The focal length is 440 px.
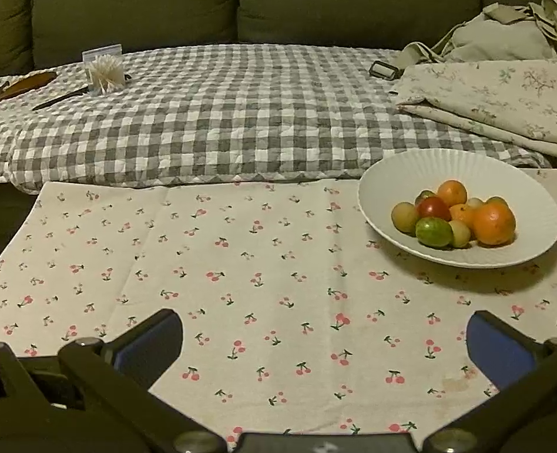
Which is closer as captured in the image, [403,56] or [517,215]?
[517,215]

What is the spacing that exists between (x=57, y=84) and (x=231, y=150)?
1.891 feet

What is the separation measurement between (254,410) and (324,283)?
137 mm

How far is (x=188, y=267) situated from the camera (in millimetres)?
418

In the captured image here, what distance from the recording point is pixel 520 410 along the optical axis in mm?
64

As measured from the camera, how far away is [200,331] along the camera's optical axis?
354mm

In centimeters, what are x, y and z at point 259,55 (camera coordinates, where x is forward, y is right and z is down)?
(84.7, -4.3, -34.8)

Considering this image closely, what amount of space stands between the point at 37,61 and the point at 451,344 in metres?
1.177

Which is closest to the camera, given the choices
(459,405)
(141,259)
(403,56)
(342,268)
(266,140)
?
(459,405)

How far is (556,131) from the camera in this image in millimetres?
510

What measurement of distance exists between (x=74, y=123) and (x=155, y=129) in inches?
5.25

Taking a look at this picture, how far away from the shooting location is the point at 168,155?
53.3 cm

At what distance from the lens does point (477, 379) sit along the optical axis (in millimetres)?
287

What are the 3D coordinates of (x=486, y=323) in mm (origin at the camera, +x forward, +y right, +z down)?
(121, 63, 30)

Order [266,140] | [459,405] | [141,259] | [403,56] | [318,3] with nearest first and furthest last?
1. [459,405]
2. [141,259]
3. [266,140]
4. [403,56]
5. [318,3]

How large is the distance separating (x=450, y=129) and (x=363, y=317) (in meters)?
0.311

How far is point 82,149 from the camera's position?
1.777 feet

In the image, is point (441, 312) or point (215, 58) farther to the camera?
point (215, 58)

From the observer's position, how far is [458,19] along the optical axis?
841 mm

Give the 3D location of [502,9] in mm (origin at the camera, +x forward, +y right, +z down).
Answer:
(745, 459, -455)

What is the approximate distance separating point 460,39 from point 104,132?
67.4 cm

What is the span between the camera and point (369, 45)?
901 millimetres

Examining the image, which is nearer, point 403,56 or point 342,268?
point 342,268
